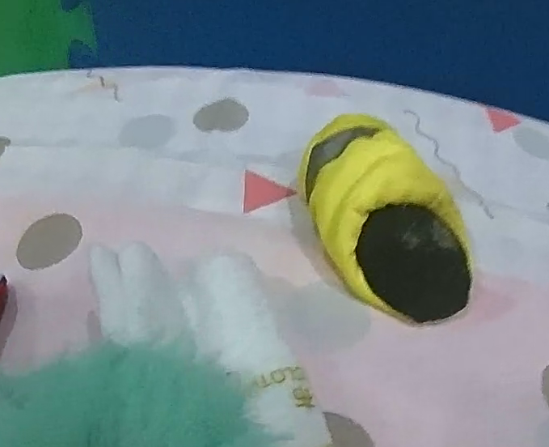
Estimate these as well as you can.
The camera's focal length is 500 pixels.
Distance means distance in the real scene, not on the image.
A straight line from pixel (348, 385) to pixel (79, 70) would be 0.292 m long.
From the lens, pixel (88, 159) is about 0.248 m away.
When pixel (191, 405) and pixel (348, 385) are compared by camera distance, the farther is pixel (348, 385).
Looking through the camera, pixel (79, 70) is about 0.332 m away.
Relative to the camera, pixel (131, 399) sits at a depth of 0.081 m.
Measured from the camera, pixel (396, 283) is 0.179 m away.
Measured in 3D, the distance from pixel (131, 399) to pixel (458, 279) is 0.137 m.
